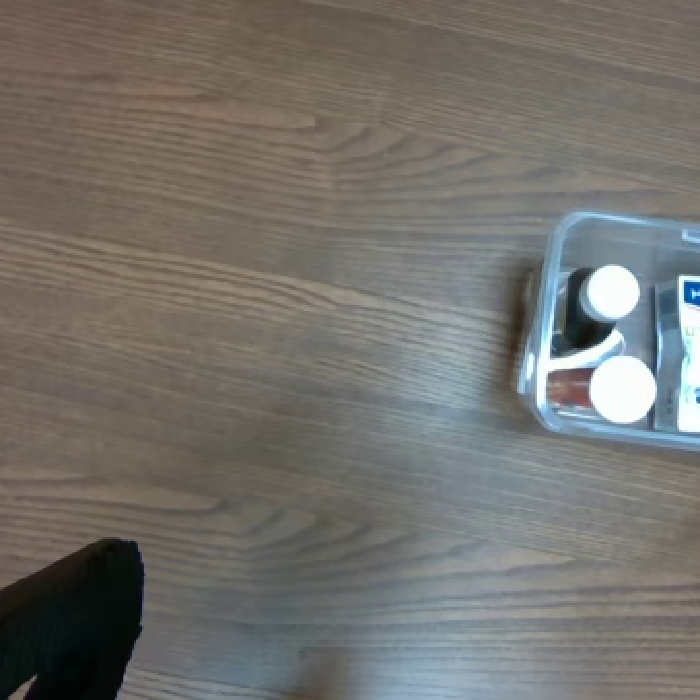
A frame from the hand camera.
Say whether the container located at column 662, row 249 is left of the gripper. No
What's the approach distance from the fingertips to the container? 33.3 cm
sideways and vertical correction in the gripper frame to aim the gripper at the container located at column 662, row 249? 14.5 cm right / 5.1 cm down
